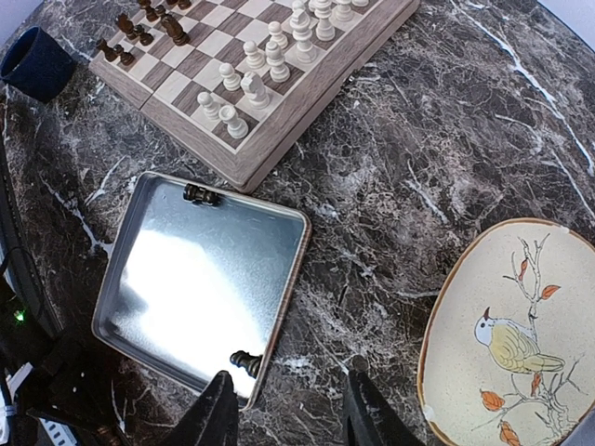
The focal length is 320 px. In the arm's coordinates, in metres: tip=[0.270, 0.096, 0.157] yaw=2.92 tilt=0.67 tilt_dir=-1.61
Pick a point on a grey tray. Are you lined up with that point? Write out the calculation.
Grey tray: pixel (199, 279)
Spot straight below the gripper: (318, 330)
Offset right in the image ≈ -0.099 m
Offset up in the image ≈ 0.040 m
Image right, in the arm's axes = (cos(yaw), sin(yaw)) = (cos(2.92), sin(2.92)) = (-0.976, 0.220)
Image up, in the arm's axes = (-sin(yaw), cos(yaw)) = (-0.220, -0.976)
Move = offset right × image right + offset up × image up = -0.099 × (-0.976, 0.220) + 0.040 × (-0.220, -0.976) = (0.088, -0.061) m
New position = tip + move = (0.270, 0.096) + (0.088, -0.061) = (0.358, 0.035) m
Distance to move = √(0.088² + (-0.061)²) = 0.107 m
Lined up (within 0.02 m)? 0.107 ≥ 0.02, so no
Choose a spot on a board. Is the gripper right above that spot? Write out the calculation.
Board: pixel (165, 76)
Spot straight below the gripper: (318, 330)
Offset right in the image ≈ -0.142 m
Offset up in the image ≈ 0.235 m
Image right, in the arm's axes = (cos(yaw), sin(yaw)) = (cos(2.92), sin(2.92)) = (-0.976, 0.220)
Image up, in the arm's axes = (-sin(yaw), cos(yaw)) = (-0.220, -0.976)
Move = offset right × image right + offset up × image up = -0.142 × (-0.976, 0.220) + 0.235 × (-0.220, -0.976) = (0.087, -0.261) m
New position = tip + move = (0.270, 0.096) + (0.087, -0.261) = (0.357, -0.165) m
Distance to move = √(0.087² + (-0.261)²) = 0.275 m
Lined up (within 0.02 m)? 0.275 ≥ 0.02, so no
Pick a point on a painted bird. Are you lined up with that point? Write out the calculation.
Painted bird: pixel (511, 344)
Spot straight below the gripper: (318, 330)
Offset right in the image ≈ 0.157 m
Offset up in the image ≈ -0.023 m
Image right, in the arm's axes = (cos(yaw), sin(yaw)) = (cos(2.92), sin(2.92)) = (-0.976, 0.220)
Image up, in the arm's axes = (-sin(yaw), cos(yaw)) = (-0.220, -0.976)
Move = offset right × image right + offset up × image up = 0.157 × (-0.976, 0.220) + (-0.023) × (-0.220, -0.976) = (-0.148, 0.057) m
New position = tip + move = (0.270, 0.096) + (-0.148, 0.057) = (0.122, 0.153) m
Distance to move = √((-0.148)² + 0.057²) = 0.159 m
Lined up (within 0.02 m)? 0.159 ≥ 0.02, so no
